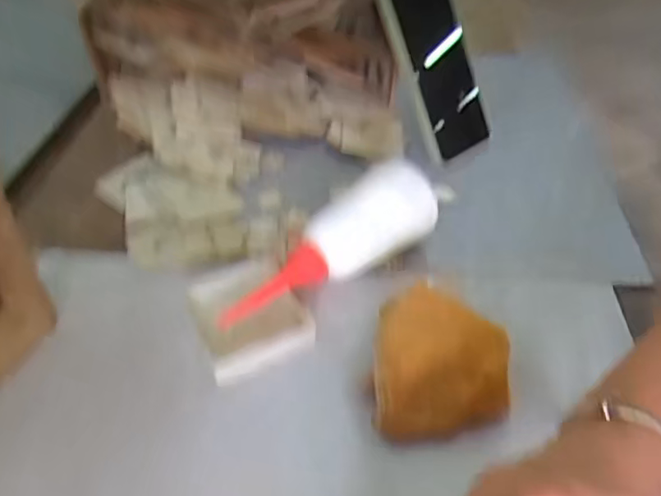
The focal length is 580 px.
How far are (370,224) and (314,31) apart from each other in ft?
0.748

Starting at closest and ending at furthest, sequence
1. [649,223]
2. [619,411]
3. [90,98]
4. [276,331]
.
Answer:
1. [619,411]
2. [276,331]
3. [90,98]
4. [649,223]

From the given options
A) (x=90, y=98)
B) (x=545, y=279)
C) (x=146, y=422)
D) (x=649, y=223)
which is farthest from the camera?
(x=649, y=223)

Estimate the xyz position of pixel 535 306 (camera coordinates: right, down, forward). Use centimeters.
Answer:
(14.2, 4.1, 40.5)

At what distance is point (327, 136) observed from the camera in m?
0.576

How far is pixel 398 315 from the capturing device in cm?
35.1

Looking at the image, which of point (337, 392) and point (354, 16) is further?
point (354, 16)

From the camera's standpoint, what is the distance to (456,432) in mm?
320

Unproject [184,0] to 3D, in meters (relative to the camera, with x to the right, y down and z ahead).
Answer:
(-0.136, -0.231, 0.545)

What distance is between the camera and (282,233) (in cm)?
48.7

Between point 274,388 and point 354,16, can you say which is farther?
point 354,16

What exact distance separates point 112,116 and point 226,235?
0.652ft

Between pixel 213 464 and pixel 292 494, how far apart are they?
46 millimetres

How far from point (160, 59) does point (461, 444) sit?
17.16 inches

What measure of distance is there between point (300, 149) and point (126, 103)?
17.3 centimetres

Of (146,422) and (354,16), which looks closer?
(146,422)

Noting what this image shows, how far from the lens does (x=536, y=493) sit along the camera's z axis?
0.688 ft

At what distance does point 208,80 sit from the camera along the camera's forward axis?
22.28 inches

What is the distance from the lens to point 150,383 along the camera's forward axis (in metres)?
0.345

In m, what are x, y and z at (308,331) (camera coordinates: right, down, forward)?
(-0.014, 0.053, 0.373)

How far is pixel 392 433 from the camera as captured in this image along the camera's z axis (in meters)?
0.319

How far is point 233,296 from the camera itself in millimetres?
401
